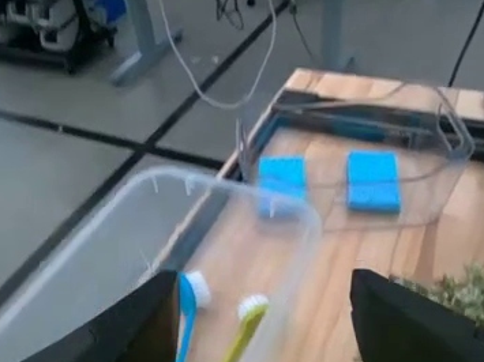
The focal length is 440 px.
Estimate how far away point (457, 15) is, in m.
2.80
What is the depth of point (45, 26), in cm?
261.8
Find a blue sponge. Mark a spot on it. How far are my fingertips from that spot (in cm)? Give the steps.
Where the fingertips would meet: pixel (269, 293), depth: about 11.0 cm
Blue sponge: pixel (371, 165), depth: about 59.1 cm
Forward = object depth - fingertip depth = 59.1 - 11.0 = 48.1 cm
Right of the fingertips: about 18.2 cm
Down from the fingertips: about -8.7 cm
Total distance = sqrt(forward^2 + right^2 + down^2) = sqrt(48.1^2 + 18.2^2 + (-8.7)^2) = 52.2 cm
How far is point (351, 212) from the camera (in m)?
0.56
